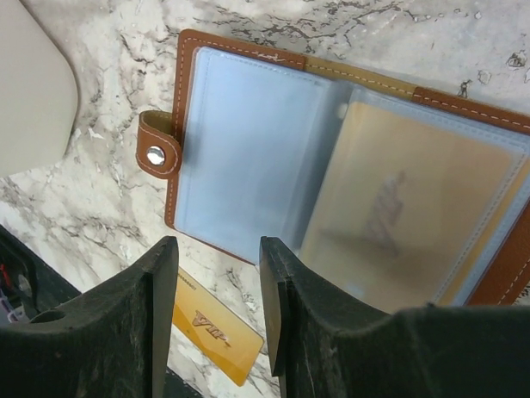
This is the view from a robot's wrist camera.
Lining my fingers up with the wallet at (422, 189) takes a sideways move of 72 mm right.
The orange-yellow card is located 121 mm from the end effector's fingertips.
